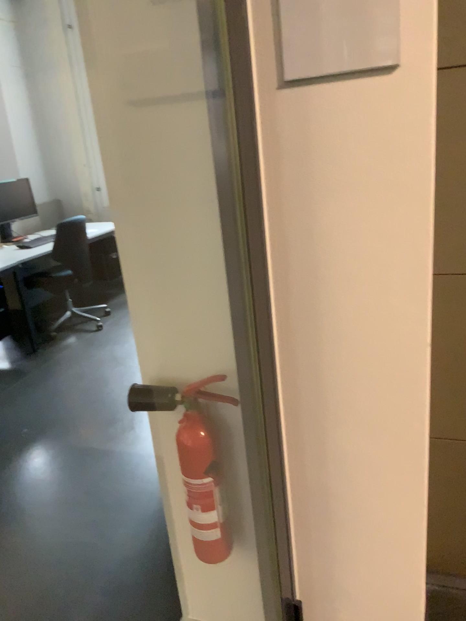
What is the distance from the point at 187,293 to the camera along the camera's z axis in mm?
1225

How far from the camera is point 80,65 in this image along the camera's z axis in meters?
2.06

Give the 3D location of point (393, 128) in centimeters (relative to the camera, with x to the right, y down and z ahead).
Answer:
(30, -33, 97)

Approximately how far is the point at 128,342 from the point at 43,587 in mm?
1027

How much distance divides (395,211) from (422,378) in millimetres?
374

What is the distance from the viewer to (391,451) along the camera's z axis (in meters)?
1.20

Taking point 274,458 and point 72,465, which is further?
point 72,465

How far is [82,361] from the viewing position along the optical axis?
2.55 m

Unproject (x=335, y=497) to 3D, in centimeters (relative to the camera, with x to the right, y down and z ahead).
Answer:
(26, 48, 129)

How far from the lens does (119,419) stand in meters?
2.69

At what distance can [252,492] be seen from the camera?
4.15 feet

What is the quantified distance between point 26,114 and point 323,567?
2.02m

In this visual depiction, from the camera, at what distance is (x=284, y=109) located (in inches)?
40.2

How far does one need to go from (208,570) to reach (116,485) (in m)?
1.00

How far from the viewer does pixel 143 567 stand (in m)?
1.91

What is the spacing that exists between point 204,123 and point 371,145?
1.14ft

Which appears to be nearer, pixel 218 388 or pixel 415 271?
pixel 415 271

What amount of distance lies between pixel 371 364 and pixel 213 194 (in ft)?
1.66

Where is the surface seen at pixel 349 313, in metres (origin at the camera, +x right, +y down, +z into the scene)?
(0.25, 0.02, 1.12)

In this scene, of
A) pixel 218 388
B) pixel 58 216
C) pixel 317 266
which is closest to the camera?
pixel 317 266

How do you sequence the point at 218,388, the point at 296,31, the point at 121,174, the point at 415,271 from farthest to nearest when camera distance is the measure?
1. the point at 218,388
2. the point at 121,174
3. the point at 415,271
4. the point at 296,31

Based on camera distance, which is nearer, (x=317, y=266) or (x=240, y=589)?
(x=317, y=266)

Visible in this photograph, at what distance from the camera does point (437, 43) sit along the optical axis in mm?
1397
